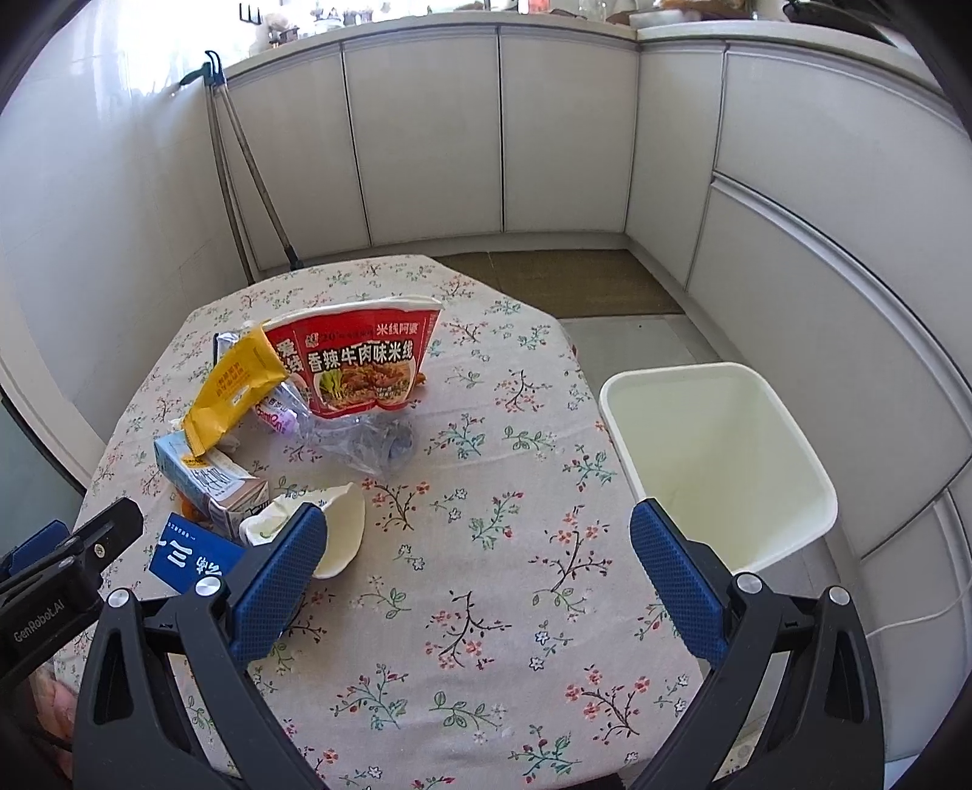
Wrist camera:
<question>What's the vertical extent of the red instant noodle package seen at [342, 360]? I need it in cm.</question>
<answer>~11.8 cm</answer>
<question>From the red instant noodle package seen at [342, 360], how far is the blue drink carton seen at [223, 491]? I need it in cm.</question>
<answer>~14.3 cm</answer>
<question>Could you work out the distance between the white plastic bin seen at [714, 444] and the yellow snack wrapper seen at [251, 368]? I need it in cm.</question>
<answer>~53.0 cm</answer>
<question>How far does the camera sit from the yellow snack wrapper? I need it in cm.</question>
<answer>~29.4 cm</answer>
